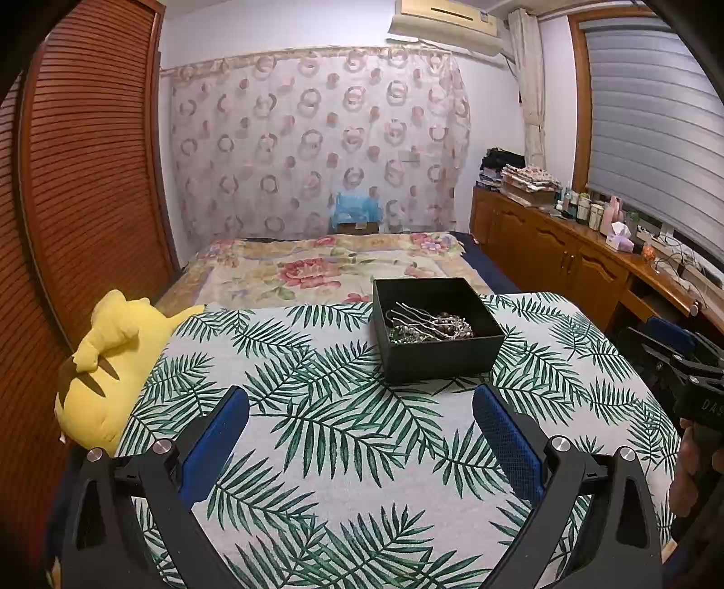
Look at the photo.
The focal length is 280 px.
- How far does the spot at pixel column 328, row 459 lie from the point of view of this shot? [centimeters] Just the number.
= 21.7
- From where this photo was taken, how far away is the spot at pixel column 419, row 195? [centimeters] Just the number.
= 203.5
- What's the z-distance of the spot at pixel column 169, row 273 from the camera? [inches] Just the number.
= 43.1
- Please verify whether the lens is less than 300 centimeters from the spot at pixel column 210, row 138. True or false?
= True.
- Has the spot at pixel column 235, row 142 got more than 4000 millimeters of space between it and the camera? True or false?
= False.
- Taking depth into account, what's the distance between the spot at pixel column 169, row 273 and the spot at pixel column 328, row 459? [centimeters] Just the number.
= 128.3
